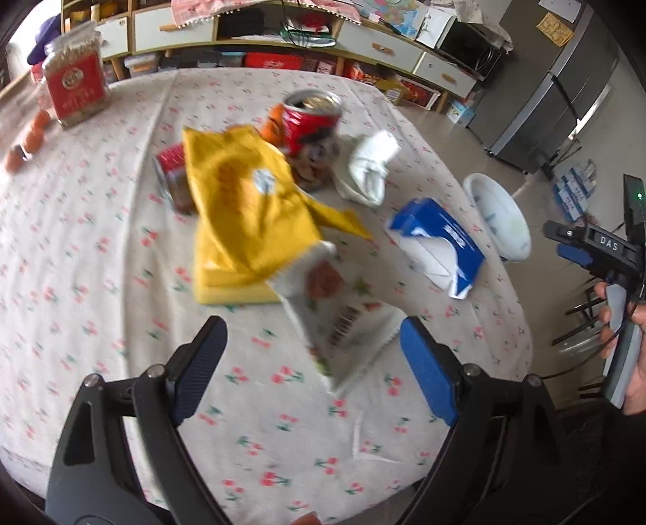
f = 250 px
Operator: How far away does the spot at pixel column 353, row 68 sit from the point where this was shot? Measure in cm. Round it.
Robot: 99 centimetres
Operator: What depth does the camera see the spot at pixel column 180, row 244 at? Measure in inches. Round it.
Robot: 7 inches
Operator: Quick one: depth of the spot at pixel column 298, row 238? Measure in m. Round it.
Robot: 0.14 metres
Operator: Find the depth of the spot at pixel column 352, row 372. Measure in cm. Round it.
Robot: 16 centimetres
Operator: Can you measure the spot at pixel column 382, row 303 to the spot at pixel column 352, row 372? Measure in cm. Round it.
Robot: 6 centimetres
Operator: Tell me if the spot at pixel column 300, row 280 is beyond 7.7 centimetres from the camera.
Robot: Yep
